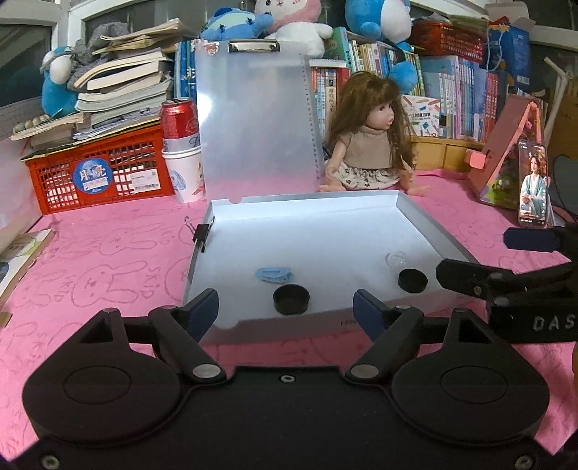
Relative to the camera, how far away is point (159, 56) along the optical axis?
0.375 metres

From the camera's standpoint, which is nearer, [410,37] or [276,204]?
[276,204]

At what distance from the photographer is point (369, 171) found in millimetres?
510

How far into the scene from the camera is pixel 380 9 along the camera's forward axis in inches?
17.29

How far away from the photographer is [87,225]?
1.315 ft

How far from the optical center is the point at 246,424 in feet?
0.141

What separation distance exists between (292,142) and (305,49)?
0.208m

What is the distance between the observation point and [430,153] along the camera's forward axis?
581 mm

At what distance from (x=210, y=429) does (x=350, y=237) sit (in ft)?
1.077

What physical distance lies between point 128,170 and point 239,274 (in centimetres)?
36.3

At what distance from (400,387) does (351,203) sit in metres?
0.378

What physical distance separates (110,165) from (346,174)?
1.590 feet

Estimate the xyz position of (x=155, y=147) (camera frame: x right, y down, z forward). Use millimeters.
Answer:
(-252, -153, 457)

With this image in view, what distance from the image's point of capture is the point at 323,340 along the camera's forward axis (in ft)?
0.715

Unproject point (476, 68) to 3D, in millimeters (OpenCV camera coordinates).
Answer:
(533, -448, 519)

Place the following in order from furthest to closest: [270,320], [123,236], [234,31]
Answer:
1. [234,31]
2. [123,236]
3. [270,320]

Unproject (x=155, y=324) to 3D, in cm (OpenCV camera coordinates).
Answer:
(-4.5, 3.3, 8.1)

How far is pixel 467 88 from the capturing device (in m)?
0.545

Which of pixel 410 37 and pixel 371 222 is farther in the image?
pixel 410 37

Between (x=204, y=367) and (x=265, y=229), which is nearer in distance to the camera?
(x=204, y=367)

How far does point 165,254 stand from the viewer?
1.075ft

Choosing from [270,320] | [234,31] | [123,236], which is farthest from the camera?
[234,31]

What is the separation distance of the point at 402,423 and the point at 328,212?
0.377m
